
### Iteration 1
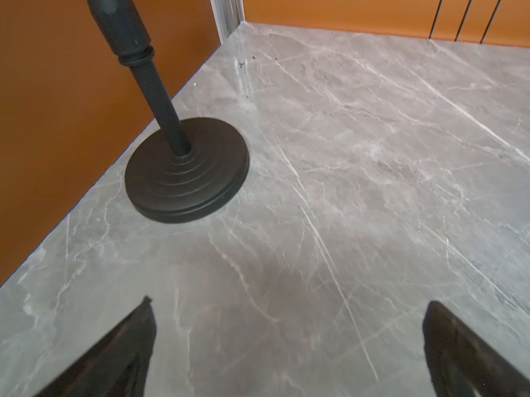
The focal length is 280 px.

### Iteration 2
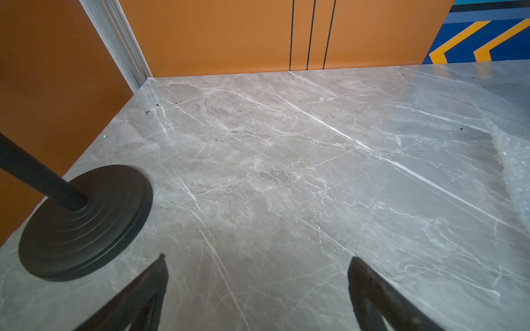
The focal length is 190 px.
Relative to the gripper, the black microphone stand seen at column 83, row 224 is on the left.
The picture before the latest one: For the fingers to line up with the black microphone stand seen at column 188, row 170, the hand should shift 9.2 cm to the left.
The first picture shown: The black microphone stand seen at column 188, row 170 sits 24.2 cm from the camera.
